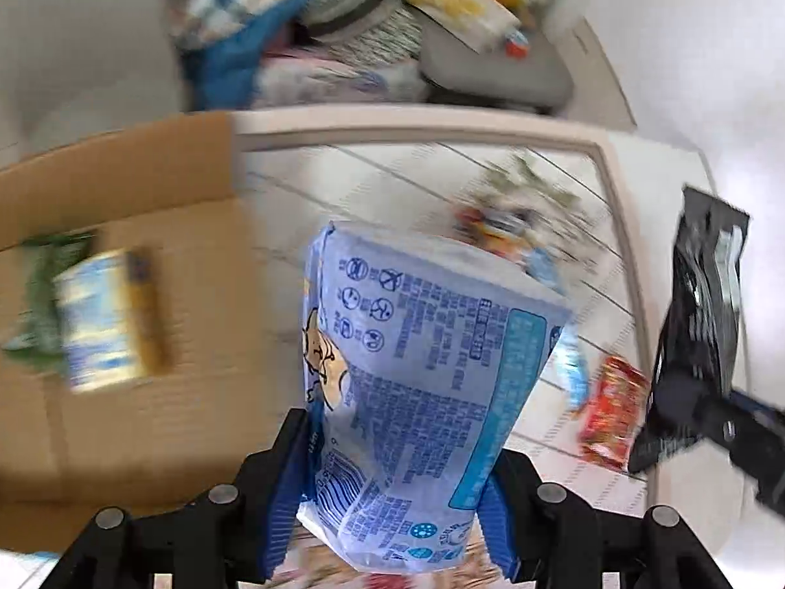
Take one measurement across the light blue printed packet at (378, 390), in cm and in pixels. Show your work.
Physical size ~ 5.4 cm
Edges: (305, 358), (501, 446)
Size in the image = sqrt((501 - 305)**2 + (446 - 358)**2) = 215 px
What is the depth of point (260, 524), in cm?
7.0
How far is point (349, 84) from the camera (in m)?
0.795
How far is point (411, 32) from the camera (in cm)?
73.5
